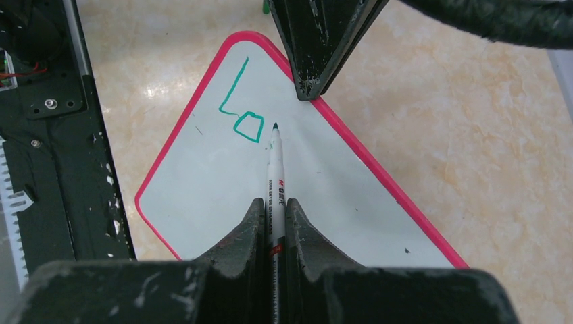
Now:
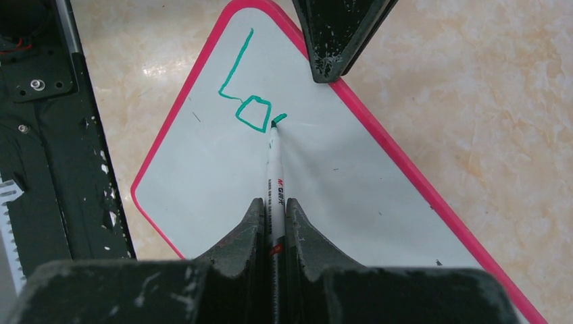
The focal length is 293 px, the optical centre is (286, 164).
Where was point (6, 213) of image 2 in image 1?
[15, 223]
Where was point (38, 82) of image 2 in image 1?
[51, 101]
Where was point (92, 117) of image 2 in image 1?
[100, 133]
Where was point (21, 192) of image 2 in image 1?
[31, 203]
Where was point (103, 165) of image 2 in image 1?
[109, 177]
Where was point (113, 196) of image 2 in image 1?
[117, 205]
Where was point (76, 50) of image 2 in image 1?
[87, 72]
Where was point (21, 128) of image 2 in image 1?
[33, 143]
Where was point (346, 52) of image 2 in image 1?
[323, 75]
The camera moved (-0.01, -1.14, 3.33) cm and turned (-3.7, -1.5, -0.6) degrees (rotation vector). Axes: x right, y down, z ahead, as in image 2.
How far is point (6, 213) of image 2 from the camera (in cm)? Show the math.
Match in image 1: (15, 223)
Lens distortion: small
Without the rotation = (15, 223) rotated by (3.7, 1.5, 0.6) degrees = (31, 200)
Disparity in x = 31 − 6 = 25 px
Pixels from centre = 31 − 286 = -255 px
Depth = (focal length × move right − pixels from centre × move ahead) / disparity = (293 × (-0.01) − (-255) × 3.33) / 25 = (-2.93 − (-849.15)) / 25 = 846.22 / 25 = 33.8 cm
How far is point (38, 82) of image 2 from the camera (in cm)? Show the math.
Match in image 1: (51, 101)
Lens distortion: small
Without the rotation = (51, 101) rotated by (3.7, 1.5, 0.6) degrees = (60, 80)
Disparity in x = 60 − 38 = 22 px
Pixels from centre = 60 − 286 = -226 px
Depth = (focal length × move right − pixels from centre × move ahead) / disparity = (293 × (-0.01) − (-226) × 3.33) / 22 = (-2.93 − (-752.58)) / 22 = 749.65 / 22 = 34.1 cm
